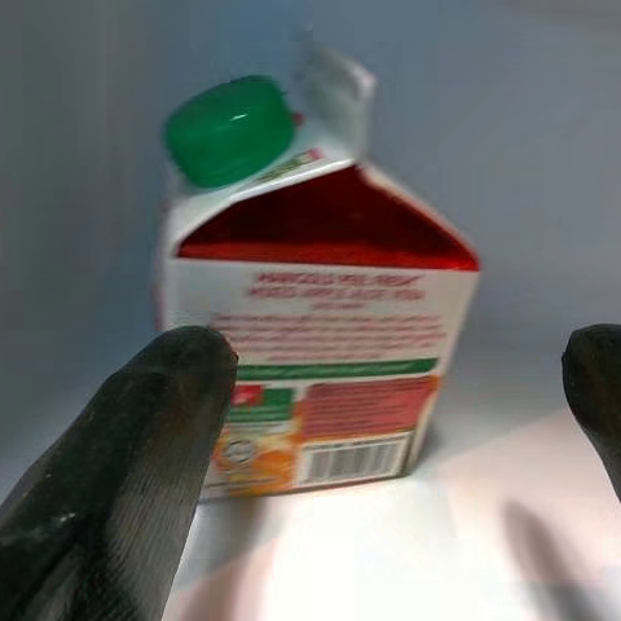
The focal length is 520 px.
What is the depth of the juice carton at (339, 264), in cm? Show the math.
Physical size ~ 6.4 cm
Opposite edges: (160, 308), (460, 235)
Size in pixels = sqrt((460 - 160)**2 + (308 - 235)**2) = 309 px
Depth = focal length * physical size / size in pixels = 520 * 6.4 / 309 = 10.8 cm
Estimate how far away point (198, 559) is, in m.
0.121
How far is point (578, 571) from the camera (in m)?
0.140
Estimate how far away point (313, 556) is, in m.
0.128
